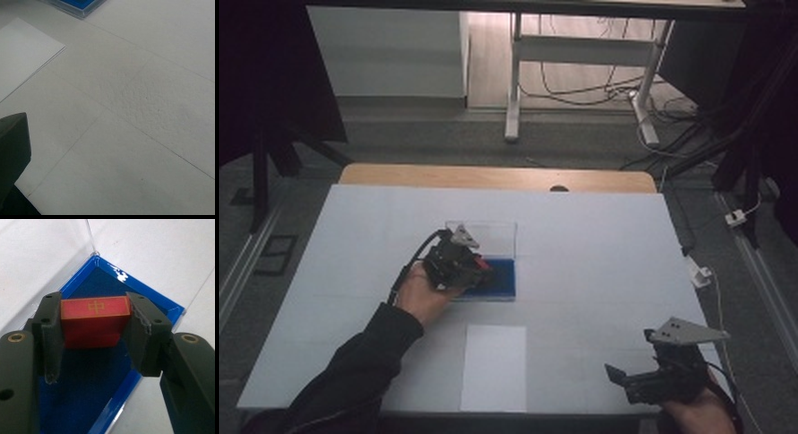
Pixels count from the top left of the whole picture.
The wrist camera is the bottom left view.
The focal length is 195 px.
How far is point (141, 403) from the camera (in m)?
0.13
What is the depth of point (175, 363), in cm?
6.9
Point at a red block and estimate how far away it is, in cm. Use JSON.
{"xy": [93, 321], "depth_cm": 8.6}
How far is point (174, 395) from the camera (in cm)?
7.1
